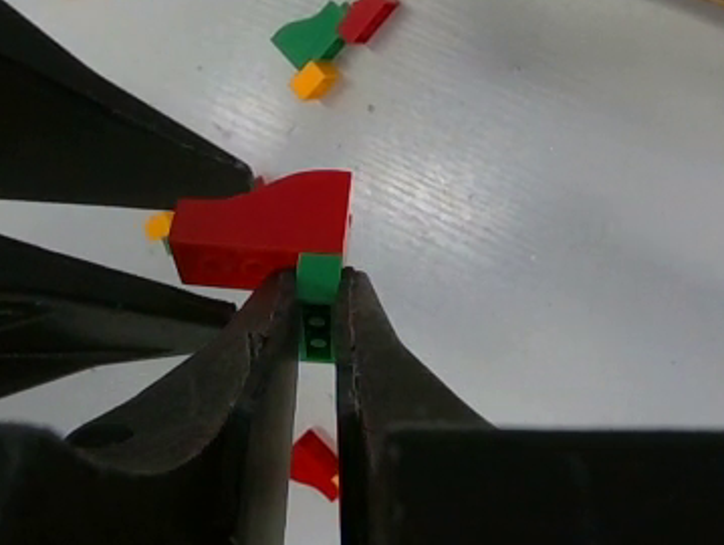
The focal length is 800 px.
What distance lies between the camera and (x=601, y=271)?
0.315 meters

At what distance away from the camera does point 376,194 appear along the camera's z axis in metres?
0.344

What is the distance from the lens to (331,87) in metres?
0.339

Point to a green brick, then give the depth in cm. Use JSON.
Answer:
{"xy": [319, 277], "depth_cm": 13.7}

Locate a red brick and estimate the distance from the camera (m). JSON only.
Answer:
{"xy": [261, 227], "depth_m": 0.144}

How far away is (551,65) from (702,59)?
5.4 cm

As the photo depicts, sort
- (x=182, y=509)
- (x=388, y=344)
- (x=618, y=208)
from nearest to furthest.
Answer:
(x=182, y=509) → (x=388, y=344) → (x=618, y=208)

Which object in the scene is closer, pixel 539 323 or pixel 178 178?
pixel 178 178

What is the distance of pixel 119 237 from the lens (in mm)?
406

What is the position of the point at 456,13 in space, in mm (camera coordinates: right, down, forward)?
(38, -104, 310)

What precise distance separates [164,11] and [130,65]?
0.034 m

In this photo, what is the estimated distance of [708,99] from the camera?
28.4cm

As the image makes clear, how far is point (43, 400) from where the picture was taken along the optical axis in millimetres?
460

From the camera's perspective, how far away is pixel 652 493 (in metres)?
0.034

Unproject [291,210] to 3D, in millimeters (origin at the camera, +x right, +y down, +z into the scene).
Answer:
(-13, -11, 144)

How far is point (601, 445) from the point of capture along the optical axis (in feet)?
0.114

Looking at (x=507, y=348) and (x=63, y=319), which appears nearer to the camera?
(x=63, y=319)

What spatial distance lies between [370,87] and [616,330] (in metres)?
0.141

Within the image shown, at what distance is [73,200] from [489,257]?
0.651 feet
